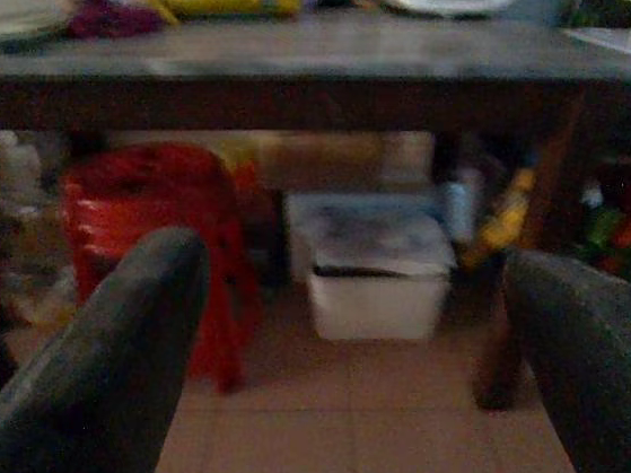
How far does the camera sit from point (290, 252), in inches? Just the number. 49
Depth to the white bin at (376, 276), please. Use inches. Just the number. 39
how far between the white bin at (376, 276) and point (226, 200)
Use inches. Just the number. 14
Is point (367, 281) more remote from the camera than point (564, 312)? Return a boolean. True
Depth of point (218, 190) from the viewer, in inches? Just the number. 35
